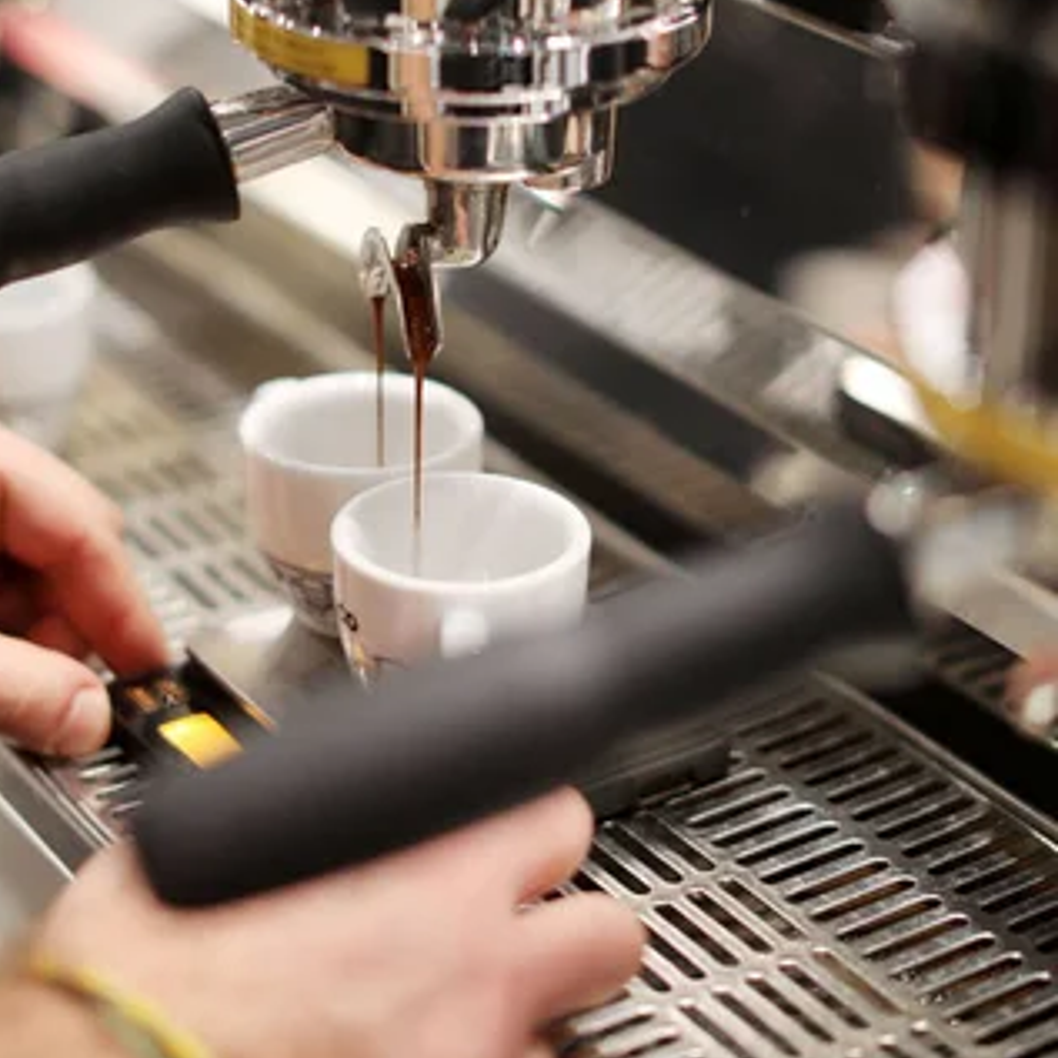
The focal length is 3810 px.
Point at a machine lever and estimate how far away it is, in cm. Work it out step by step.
Position in the image: (529, 712)
Edge pixels: (141, 859), (902, 565)
Apparent size = √((902 − 141)² + (859 − 565)²) = 816 px
Actual size ≈ 13.4 cm
Depth = focal length × actual size / apparent size = 3810 × 13.4 / 816 = 62.6 cm
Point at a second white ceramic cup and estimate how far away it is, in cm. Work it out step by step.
Position in the image: (338, 465)
Edge pixels: (258, 545), (442, 385)
Apparent size = √((442 − 258)² + (545 − 385)²) = 244 px
Actual size ≈ 5.3 cm
Depth = focal length × actual size / apparent size = 3810 × 5.3 / 244 = 82.8 cm
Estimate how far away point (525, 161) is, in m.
0.712
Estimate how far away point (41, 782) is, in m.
0.798
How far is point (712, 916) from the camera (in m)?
0.756
